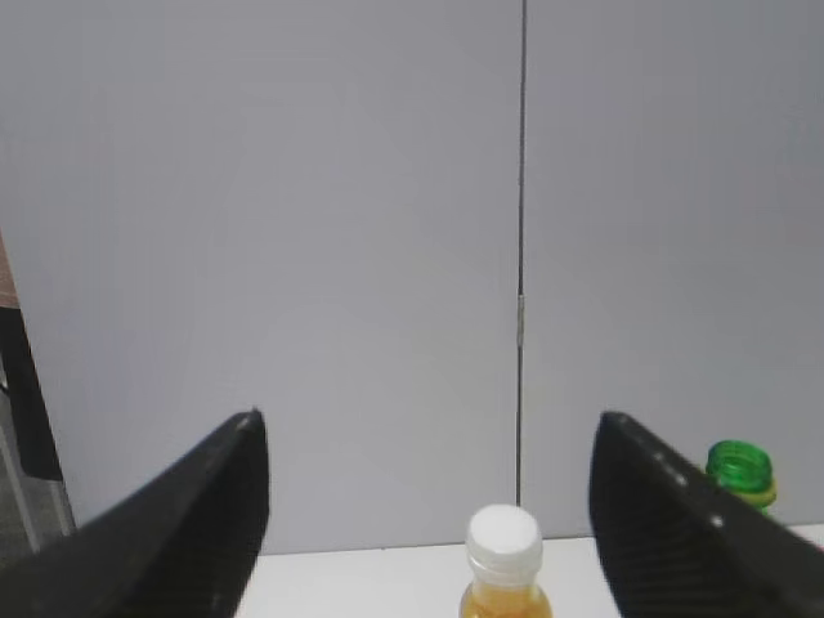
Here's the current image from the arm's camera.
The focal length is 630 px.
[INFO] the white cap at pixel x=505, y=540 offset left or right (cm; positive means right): +4.0
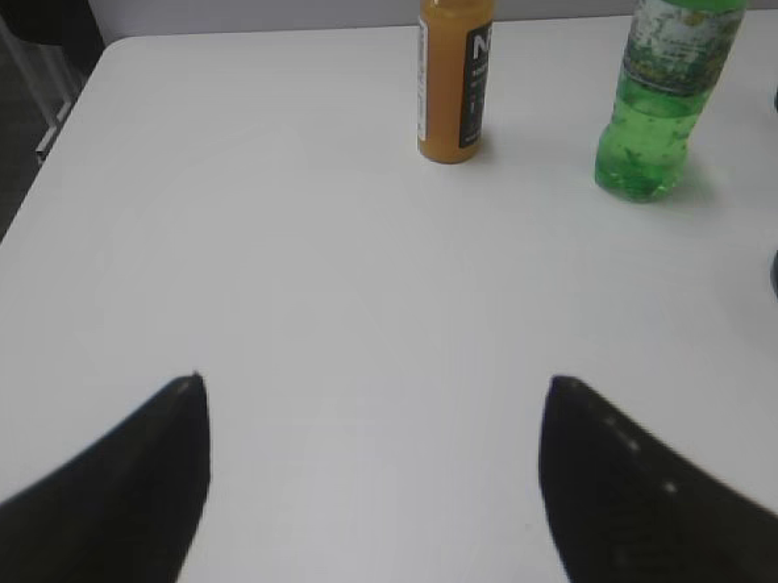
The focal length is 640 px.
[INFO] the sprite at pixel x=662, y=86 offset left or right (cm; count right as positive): +17.5
